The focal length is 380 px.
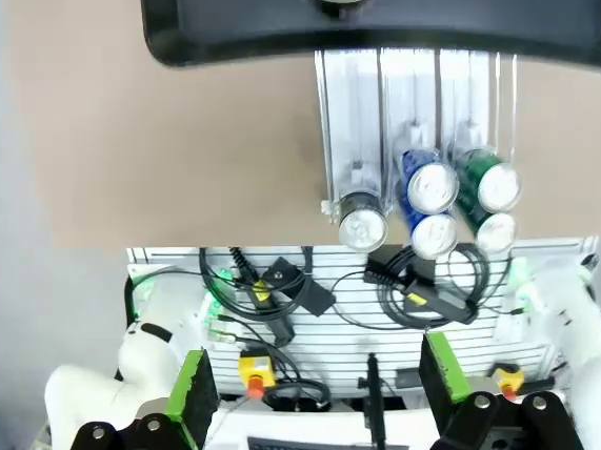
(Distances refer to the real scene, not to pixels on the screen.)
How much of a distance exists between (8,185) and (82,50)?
67.09 inches

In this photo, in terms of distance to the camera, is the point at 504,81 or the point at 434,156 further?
the point at 504,81

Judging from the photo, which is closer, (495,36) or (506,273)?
(495,36)

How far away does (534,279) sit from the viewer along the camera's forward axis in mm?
697

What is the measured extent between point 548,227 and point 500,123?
0.196m

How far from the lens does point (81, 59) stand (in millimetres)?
463

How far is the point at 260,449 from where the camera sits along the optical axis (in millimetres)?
980

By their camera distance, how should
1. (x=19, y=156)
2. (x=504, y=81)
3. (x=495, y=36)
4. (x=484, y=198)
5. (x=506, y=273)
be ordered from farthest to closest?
1. (x=19, y=156)
2. (x=506, y=273)
3. (x=504, y=81)
4. (x=495, y=36)
5. (x=484, y=198)

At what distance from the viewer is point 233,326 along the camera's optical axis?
78.5 cm

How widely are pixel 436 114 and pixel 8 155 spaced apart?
200.1cm

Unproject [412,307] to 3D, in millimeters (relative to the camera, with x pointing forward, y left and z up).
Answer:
(769, -236, -173)

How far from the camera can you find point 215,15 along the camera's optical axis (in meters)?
0.422

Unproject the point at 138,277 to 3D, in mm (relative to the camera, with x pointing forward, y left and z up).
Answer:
(795, 362, -115)

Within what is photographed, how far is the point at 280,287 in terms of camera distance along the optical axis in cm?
74.3

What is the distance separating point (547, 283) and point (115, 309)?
2.015 m

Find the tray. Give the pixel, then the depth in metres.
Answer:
(457, 26), 0.402 metres

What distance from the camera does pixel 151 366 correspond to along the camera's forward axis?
560 millimetres

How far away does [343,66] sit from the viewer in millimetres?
446
